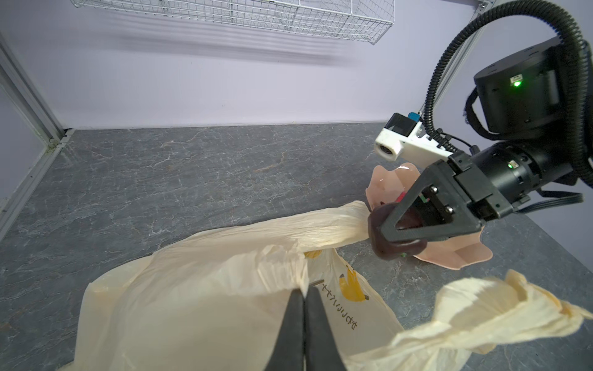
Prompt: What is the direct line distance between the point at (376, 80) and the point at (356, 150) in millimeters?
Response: ~260 mm

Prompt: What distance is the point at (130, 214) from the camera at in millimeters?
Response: ~387 mm

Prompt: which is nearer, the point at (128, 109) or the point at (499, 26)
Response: the point at (128, 109)

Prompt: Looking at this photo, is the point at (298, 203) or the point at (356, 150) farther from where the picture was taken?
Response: the point at (356, 150)

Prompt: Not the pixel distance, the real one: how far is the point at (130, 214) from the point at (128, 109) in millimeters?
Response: ~308 mm

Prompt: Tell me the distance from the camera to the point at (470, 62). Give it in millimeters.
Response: ~704 mm

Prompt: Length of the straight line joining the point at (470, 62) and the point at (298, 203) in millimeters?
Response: ~755 mm

